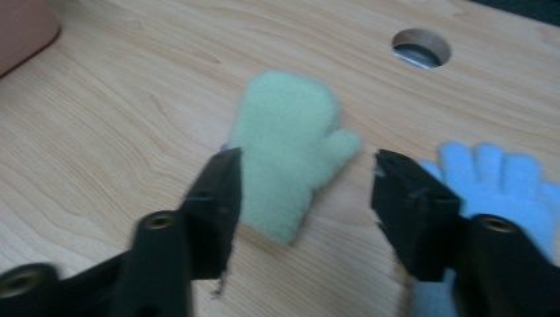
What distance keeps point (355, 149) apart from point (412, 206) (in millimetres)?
116

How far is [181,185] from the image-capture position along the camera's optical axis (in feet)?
0.626

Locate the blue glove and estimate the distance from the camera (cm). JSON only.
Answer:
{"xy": [502, 181], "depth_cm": 17.6}

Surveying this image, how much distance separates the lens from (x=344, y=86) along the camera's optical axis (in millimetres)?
229

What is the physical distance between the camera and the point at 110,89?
233 mm

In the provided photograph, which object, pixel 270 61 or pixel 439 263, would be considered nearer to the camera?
pixel 439 263

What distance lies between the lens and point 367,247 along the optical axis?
6.66 inches

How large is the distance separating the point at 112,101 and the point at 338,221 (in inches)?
7.68

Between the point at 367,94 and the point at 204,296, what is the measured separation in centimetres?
18.1

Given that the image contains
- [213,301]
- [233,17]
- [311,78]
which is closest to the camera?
[213,301]

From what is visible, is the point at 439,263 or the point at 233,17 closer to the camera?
the point at 439,263

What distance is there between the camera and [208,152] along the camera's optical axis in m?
0.202

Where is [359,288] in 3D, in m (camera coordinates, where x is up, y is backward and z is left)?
(-0.073, -0.159, -0.045)

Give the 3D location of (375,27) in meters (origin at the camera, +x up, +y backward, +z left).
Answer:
(0.121, -0.263, -0.089)

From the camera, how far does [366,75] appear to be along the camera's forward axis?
0.234m

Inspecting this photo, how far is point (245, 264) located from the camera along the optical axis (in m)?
0.166

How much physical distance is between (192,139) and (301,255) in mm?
111

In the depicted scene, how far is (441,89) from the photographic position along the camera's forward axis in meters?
0.226
